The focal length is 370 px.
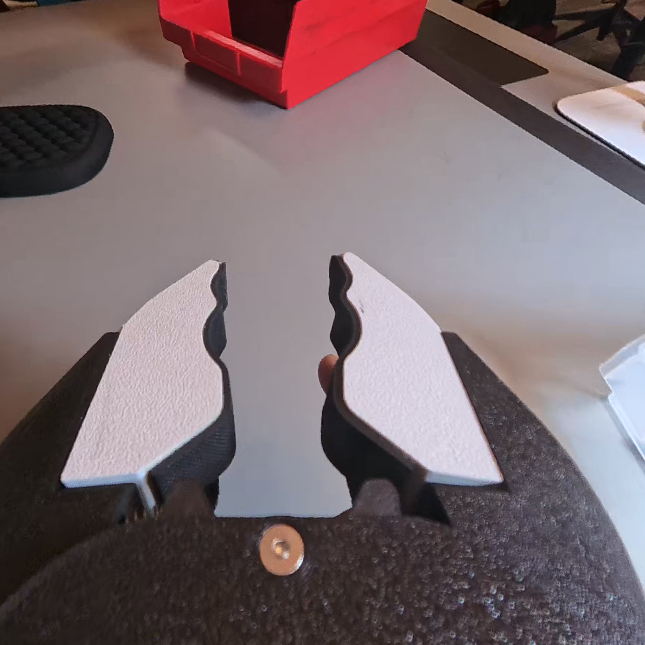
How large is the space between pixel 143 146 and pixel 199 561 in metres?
0.390

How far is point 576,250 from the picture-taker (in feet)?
1.020

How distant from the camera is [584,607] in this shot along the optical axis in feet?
0.183

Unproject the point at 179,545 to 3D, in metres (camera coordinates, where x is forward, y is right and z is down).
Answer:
(0.051, -0.020, 0.029)

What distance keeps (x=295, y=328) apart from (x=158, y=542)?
20.0 cm

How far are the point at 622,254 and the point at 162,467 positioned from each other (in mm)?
365

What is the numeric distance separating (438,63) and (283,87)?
0.792ft

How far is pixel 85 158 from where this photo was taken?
29.7 cm

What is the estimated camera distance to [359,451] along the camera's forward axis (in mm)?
73

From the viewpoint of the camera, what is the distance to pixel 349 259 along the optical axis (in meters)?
0.124

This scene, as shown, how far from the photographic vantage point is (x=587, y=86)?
0.464 m

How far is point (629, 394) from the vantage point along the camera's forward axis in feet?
0.706

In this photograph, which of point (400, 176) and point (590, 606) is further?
point (400, 176)

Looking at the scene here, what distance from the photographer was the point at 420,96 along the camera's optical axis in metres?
0.427

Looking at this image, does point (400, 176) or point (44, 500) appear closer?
point (44, 500)

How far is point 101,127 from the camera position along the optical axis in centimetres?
32.3

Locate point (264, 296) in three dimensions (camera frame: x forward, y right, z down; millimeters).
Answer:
(259, -43, -20)

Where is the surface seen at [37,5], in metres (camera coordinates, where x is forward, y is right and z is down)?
(0.537, -0.492, -0.545)

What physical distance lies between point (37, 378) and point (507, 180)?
403 mm

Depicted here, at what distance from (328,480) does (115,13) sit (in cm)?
72.5
